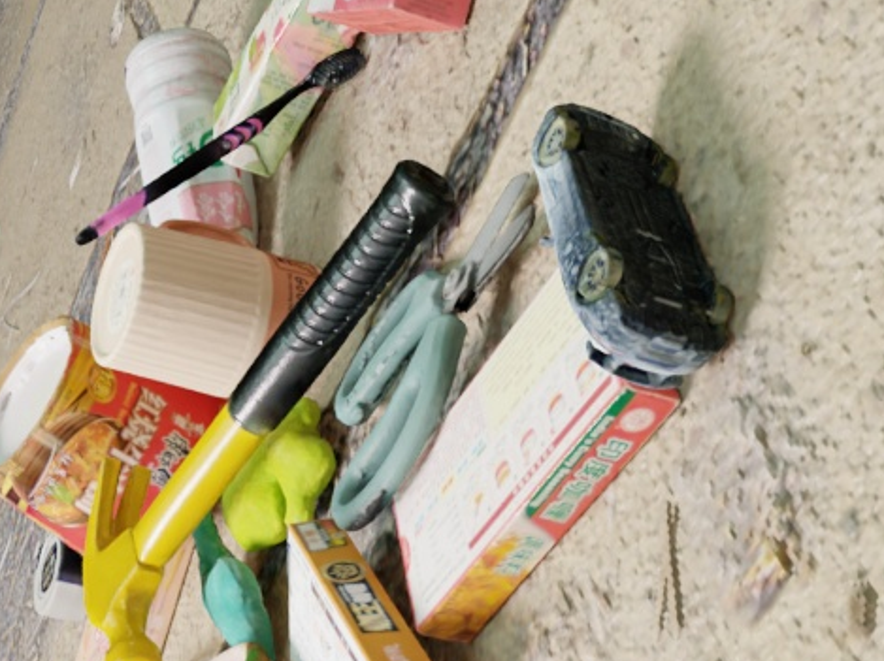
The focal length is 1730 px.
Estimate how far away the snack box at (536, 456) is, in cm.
67.3
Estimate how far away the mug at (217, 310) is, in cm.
93.6
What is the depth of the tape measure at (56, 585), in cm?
119.4
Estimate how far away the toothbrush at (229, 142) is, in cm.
92.0
